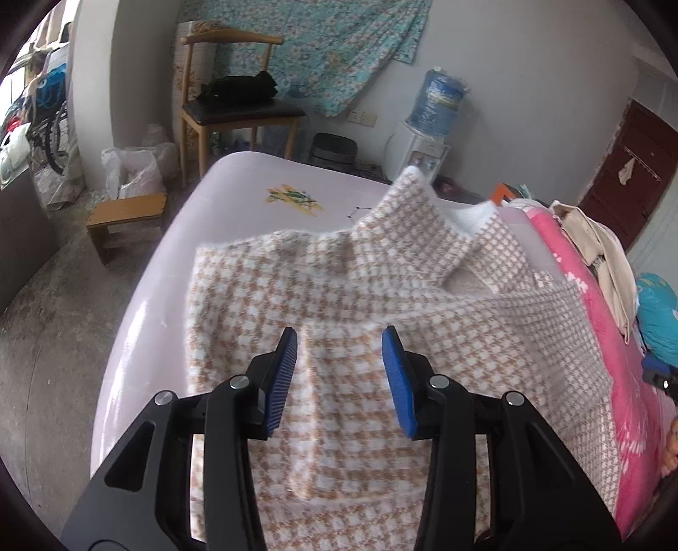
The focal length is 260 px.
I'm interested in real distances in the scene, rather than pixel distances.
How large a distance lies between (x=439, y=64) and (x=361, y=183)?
4.686 feet

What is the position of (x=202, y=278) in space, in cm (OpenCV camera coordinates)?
(-9.7, 0.5, 16.5)

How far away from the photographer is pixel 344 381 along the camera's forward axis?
14.8cm

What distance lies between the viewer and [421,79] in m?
1.186

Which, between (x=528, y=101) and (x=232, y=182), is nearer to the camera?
(x=232, y=182)

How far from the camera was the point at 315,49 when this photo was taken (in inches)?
39.93

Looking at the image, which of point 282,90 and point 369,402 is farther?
point 282,90

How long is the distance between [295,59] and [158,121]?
805 mm

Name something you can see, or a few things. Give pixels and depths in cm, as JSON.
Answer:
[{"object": "houndstooth jacket", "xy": [339, 276], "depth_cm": 21.8}]

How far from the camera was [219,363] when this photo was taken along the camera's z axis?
0.138 m

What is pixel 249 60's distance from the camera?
985 mm

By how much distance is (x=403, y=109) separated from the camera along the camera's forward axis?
4.391ft

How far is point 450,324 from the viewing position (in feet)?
0.598

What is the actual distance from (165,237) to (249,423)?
23.9cm

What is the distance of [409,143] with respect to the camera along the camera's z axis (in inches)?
52.39

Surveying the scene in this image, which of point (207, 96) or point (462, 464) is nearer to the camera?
point (462, 464)

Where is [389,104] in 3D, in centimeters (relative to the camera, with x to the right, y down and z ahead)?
(29.3, -99.5, 131.3)

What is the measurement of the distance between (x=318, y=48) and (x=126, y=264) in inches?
53.70
